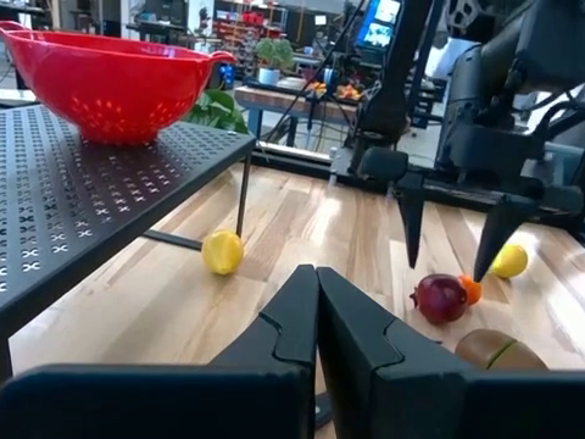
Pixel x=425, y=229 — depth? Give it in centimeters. 60.4
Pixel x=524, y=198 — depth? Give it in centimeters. 33.8
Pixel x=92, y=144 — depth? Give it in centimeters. 30.5
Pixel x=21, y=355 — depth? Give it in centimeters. 27.3
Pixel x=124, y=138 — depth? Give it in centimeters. 30.3
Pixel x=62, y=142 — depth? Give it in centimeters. 29.8
